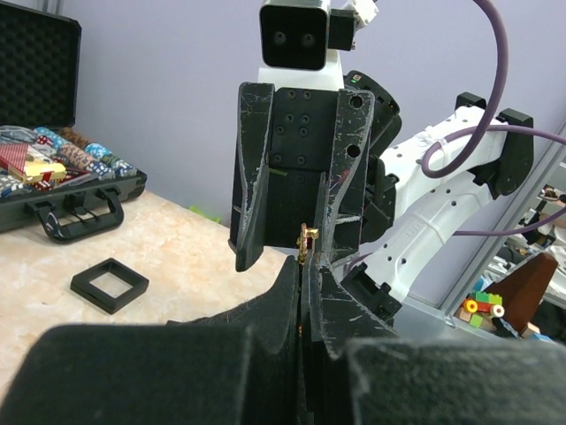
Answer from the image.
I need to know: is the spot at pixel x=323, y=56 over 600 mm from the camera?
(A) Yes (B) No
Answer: (B)
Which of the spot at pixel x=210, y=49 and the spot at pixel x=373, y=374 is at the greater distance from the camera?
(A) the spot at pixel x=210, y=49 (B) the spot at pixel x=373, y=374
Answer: (A)
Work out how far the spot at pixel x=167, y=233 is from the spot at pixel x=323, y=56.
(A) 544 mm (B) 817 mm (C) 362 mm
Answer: (A)
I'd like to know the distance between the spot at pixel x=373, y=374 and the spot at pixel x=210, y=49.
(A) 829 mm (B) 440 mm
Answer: (A)
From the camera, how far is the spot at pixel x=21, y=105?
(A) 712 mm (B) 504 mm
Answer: (A)
